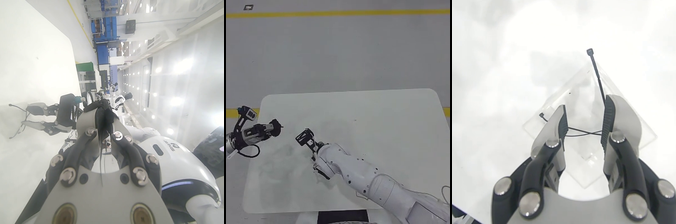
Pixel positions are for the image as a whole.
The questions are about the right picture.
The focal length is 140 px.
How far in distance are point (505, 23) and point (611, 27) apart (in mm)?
114

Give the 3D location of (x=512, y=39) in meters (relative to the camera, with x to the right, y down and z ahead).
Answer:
(-0.055, -0.081, 0.161)

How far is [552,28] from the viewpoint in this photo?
5.92 inches

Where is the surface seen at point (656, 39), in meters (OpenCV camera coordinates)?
(0.099, -0.078, 0.133)

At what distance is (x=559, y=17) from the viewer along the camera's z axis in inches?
5.75

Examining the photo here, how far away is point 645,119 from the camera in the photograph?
6.18 inches

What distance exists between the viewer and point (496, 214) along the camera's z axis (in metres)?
0.068

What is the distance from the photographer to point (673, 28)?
12.7cm

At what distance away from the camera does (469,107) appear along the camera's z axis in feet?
0.627

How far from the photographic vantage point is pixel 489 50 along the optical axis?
0.169 meters

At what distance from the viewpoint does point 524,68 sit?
0.548 feet

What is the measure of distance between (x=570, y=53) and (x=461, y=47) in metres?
0.123

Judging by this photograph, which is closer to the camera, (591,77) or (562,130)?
(562,130)

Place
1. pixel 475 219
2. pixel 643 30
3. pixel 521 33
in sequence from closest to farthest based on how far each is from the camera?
pixel 643 30, pixel 521 33, pixel 475 219

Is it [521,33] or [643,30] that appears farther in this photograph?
[521,33]

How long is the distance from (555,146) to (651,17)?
0.521 feet

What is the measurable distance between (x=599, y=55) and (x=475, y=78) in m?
0.147
